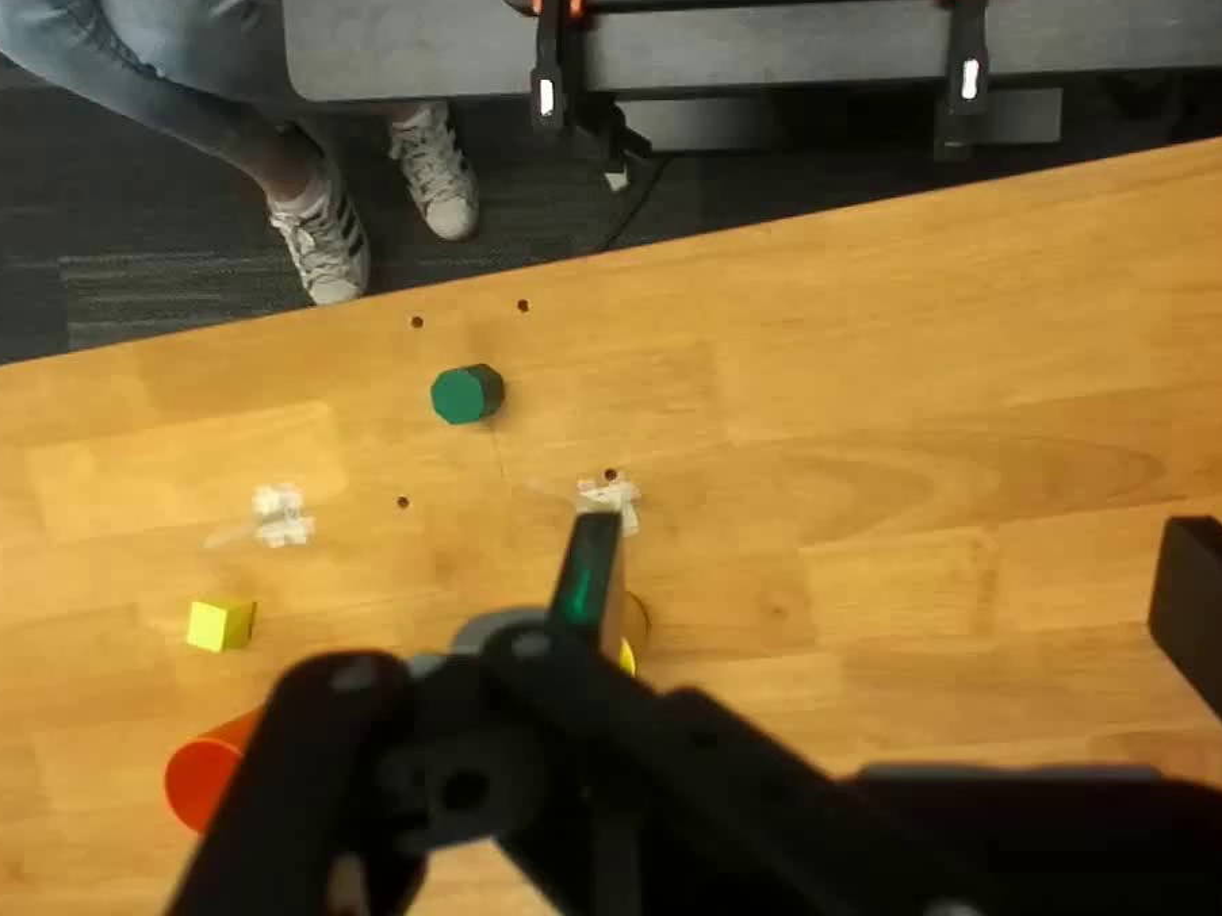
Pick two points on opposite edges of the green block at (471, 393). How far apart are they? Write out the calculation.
Actual span: about 4.8 cm
Edges: (433, 402), (503, 386)
Span in the image = sqrt((503 - 433)^2 + (402 - 386)^2) = 72 px
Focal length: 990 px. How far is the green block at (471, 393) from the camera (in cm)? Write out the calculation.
Depth = focal length * actual span / span in the image = 990 * 4.8 / 72 = 66.0 cm
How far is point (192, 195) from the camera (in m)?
1.518
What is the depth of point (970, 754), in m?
0.683
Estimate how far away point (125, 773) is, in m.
0.809
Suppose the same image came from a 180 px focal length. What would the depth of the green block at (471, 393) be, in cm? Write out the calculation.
Depth = focal length * actual span / span in the image = 180 * 4.8 / 72 = 12.0 cm
